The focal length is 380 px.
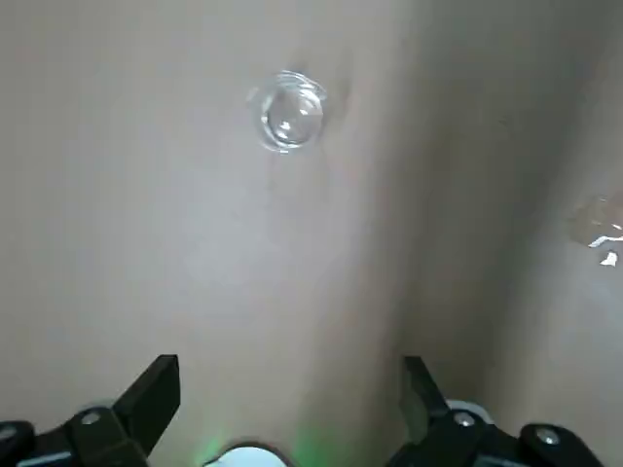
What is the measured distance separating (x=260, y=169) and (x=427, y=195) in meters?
0.259

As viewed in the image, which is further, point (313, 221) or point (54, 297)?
point (54, 297)

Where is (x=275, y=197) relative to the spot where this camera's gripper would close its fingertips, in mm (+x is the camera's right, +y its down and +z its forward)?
(-49, -115, 431)

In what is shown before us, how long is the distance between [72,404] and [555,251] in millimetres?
884

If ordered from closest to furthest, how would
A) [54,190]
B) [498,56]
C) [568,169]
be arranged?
[498,56], [568,169], [54,190]

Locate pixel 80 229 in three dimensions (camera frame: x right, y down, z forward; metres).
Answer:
(-0.380, -0.016, 0.612)

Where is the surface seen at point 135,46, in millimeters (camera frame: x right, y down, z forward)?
(-256, -279, 541)

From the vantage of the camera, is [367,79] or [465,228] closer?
[367,79]

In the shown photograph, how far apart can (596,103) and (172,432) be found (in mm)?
886

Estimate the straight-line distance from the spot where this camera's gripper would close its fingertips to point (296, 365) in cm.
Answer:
53.0

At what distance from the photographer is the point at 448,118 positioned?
550 millimetres

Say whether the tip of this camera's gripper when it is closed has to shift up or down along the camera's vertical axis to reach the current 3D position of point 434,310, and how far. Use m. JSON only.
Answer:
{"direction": "down", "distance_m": 0.069}

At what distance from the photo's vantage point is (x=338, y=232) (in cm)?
59.9

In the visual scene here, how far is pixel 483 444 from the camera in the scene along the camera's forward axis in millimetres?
88

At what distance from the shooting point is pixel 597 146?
0.551 meters

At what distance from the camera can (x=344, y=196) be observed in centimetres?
58.5

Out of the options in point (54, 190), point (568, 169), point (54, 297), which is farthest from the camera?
point (54, 297)

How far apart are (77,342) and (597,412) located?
925 millimetres

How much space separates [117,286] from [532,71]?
72.3 cm

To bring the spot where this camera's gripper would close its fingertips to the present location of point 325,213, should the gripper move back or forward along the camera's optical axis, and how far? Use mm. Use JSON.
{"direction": "forward", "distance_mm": 436}

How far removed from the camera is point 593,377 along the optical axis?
0.642m

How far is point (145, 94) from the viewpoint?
0.557 meters

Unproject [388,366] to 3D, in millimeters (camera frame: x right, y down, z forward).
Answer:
(131, 221, 651)

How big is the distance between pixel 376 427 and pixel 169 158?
0.584 meters

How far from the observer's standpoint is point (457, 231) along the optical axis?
591 millimetres

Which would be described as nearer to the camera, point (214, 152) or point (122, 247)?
point (214, 152)

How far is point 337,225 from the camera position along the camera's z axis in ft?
1.954
